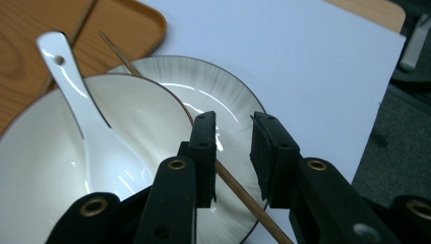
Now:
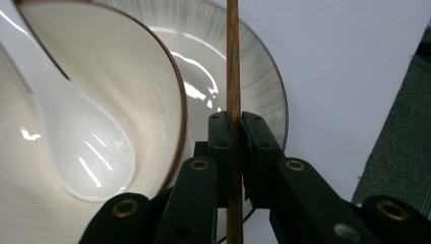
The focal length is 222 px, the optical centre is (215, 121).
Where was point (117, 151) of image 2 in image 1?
[142, 184]
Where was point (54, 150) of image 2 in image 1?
[94, 183]
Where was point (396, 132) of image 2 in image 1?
[395, 167]
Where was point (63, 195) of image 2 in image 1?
hidden
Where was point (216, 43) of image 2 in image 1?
[218, 95]
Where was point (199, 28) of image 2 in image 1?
[206, 84]
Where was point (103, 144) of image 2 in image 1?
[131, 178]
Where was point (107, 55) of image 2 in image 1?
[137, 108]
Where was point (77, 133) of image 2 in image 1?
[112, 169]
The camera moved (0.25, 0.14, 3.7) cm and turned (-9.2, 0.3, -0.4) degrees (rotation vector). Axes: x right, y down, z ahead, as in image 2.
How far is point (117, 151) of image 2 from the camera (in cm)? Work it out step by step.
Same point in image 1: (142, 184)
Lens distortion: small
With the camera's turn undone = (142, 184) rotated by (9.2, -0.3, 0.4) degrees = (143, 146)
Disparity in x = 143 - 117 = 26 px
Pixels from centre = 143 - 215 = -72 px
Depth = (focal length * move right - pixels from centre * move ahead) / disparity = (222 * 0.25 - (-72) * 3.7) / 26 = (55.5 - (-266.4)) / 26 = 321.9 / 26 = 12.4 cm
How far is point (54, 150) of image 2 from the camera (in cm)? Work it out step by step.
Same point in image 1: (94, 183)
Lens distortion: small
With the camera's turn undone = (94, 183) rotated by (9.2, -0.3, 0.4) degrees = (96, 145)
Disparity in x = 96 - 54 = 42 px
Pixels from centre = 96 - 215 = -119 px
Depth = (focal length * move right - pixels from centre * move ahead) / disparity = (222 * 0.25 - (-119) * 3.7) / 42 = (55.5 - (-440.3)) / 42 = 495.8 / 42 = 11.8 cm
